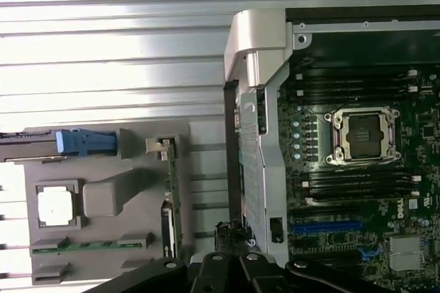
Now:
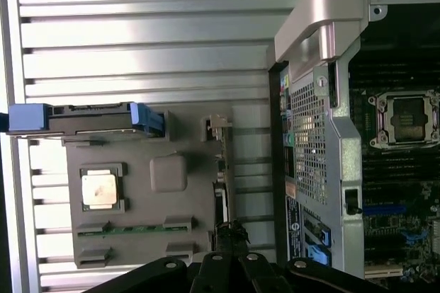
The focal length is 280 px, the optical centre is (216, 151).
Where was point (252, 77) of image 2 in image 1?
[210, 93]
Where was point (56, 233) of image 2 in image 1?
[15, 249]
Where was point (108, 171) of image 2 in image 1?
[64, 188]
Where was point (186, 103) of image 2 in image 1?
[144, 120]
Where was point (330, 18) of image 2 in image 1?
[254, 47]
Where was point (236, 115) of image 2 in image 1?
[193, 131]
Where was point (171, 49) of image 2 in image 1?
[128, 66]
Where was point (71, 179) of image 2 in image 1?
[28, 195]
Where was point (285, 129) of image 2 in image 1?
[239, 147]
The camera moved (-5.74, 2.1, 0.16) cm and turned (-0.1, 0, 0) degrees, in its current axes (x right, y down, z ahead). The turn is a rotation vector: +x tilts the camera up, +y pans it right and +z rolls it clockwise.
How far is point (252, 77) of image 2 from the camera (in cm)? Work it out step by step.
Match in image 1: (210, 93)
Lens distortion: small
With the camera's turn undone = (210, 93) rotated by (0.1, 0, 0) degrees = (210, 92)
Disparity in x = 210 − 252 = -42 px
Pixels from centre = 210 − 216 = -6 px
Depth = (focal length × move right − pixels from centre × move ahead) / disparity = (280 × (-5.74) − (-6) × 0.16) / (-42) = (-1607.2 − (-0.96)) / (-42) = -1606.24 / (-42) = 38.2 cm
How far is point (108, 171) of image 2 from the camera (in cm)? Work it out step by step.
Match in image 1: (64, 188)
Lens distortion: small
With the camera's turn undone = (64, 188) rotated by (0.1, 0, 0) degrees = (64, 188)
Disparity in x = 64 − 108 = -44 px
Pixels from centre = 64 − 216 = -152 px
Depth = (focal length × move right − pixels from centre × move ahead) / disparity = (280 × (-5.74) − (-152) × 0.16) / (-44) = (-1607.2 − (-24.32)) / (-44) = -1582.88 / (-44) = 36.0 cm
